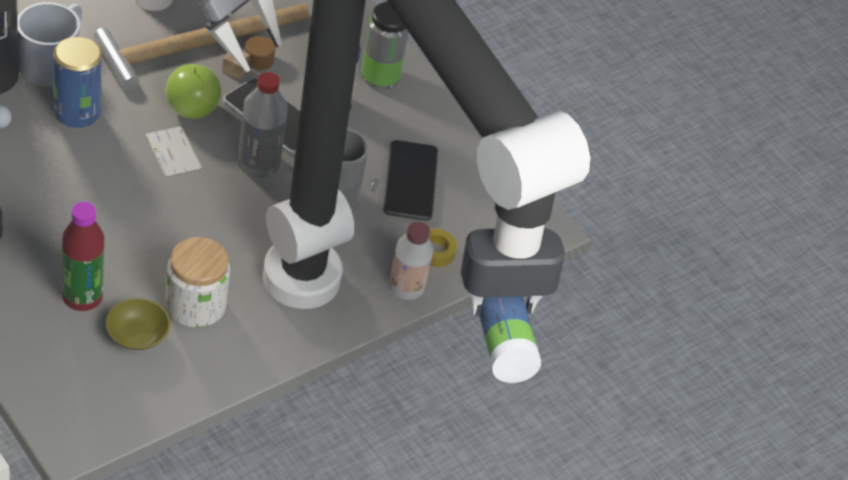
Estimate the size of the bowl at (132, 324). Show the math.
Real size ≈ 8.2 cm
Edge pixels: (106, 324), (170, 324)
Size in the image = 170 − 106 = 64 px
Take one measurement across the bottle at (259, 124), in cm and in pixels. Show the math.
Real size ≈ 5.8 cm
Edge pixels: (242, 122), (284, 127)
Size in the image = √((284 − 242)² + (127 − 122)²) = 42 px
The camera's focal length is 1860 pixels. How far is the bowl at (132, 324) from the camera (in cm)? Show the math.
Depth = focal length × real size ÷ size in the image = 1860 × 8.2 ÷ 64 = 238.3 cm
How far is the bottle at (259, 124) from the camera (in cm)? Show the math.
Depth = focal length × real size ÷ size in the image = 1860 × 5.8 ÷ 42 = 256.9 cm
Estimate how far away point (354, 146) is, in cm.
258.4
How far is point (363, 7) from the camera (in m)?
2.148
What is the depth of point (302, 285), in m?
2.468
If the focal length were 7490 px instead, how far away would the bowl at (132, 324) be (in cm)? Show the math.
Depth = focal length × real size ÷ size in the image = 7490 × 8.2 ÷ 64 = 959.7 cm
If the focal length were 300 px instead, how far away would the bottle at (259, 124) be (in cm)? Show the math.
Depth = focal length × real size ÷ size in the image = 300 × 5.8 ÷ 42 = 41.4 cm
